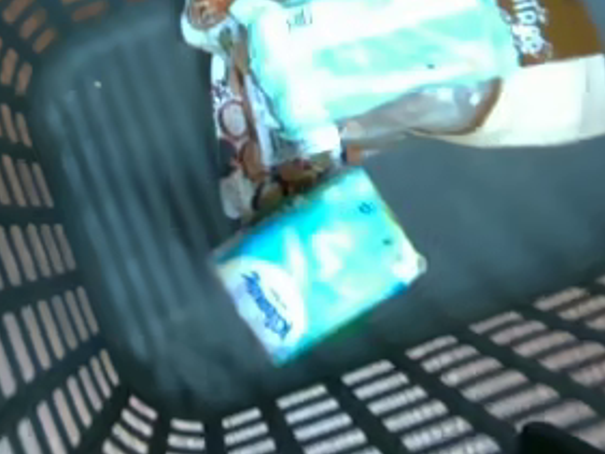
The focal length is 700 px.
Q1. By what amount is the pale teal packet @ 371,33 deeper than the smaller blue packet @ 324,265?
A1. 6.5 cm

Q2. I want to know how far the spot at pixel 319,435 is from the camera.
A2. 31.9 cm

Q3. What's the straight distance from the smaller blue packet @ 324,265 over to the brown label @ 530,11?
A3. 20.3 cm

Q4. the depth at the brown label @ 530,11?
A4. 39.6 cm

